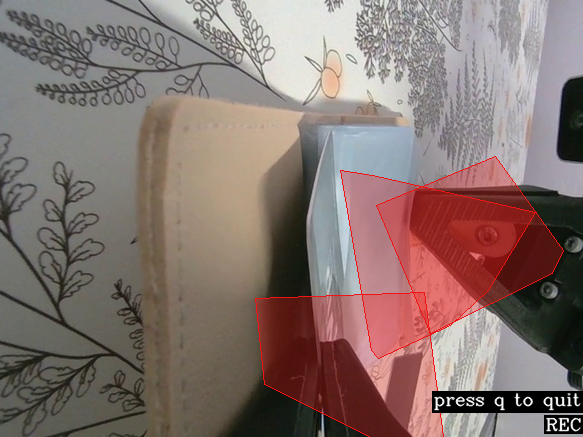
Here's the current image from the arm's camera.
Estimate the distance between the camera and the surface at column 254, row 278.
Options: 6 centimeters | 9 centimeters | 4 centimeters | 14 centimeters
9 centimeters
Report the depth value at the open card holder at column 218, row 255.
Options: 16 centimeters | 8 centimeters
8 centimeters
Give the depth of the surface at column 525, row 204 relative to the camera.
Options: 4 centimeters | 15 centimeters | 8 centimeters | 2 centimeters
15 centimeters
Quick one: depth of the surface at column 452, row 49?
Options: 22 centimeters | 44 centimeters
22 centimeters
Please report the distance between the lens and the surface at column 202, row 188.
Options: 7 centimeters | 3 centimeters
7 centimeters
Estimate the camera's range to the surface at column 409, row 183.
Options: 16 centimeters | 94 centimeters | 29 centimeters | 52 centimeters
16 centimeters
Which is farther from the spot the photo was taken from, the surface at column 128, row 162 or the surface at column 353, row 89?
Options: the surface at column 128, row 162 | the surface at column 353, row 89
the surface at column 353, row 89
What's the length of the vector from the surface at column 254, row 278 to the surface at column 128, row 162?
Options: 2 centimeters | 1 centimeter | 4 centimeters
4 centimeters
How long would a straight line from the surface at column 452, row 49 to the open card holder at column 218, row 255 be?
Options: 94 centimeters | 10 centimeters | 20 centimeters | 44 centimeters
20 centimeters
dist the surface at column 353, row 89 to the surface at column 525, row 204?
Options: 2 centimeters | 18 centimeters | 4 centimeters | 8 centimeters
8 centimeters
